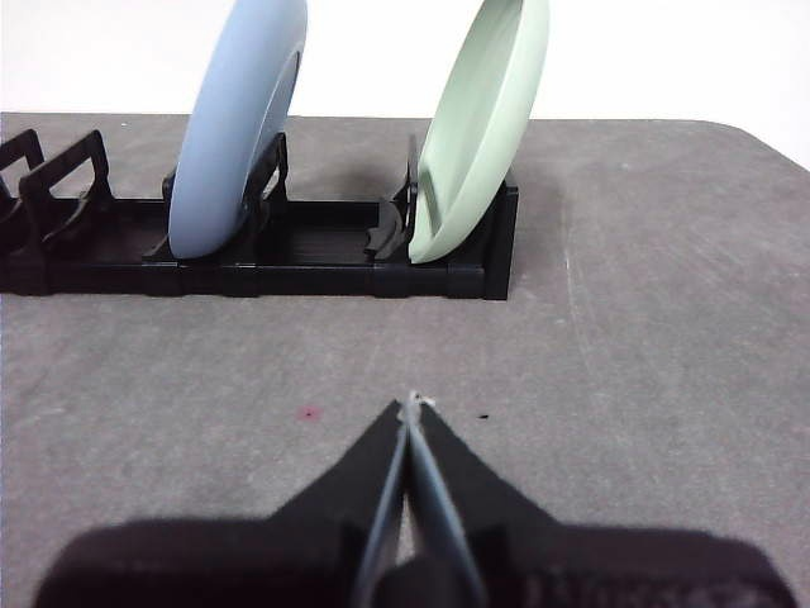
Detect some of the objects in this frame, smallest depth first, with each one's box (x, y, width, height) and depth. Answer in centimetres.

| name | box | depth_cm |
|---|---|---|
| light blue plate | [168, 0, 140, 258] | 29.4 |
| light green plate | [409, 0, 140, 263] | 32.2 |
| black dish rack | [0, 130, 519, 170] | 42.9 |

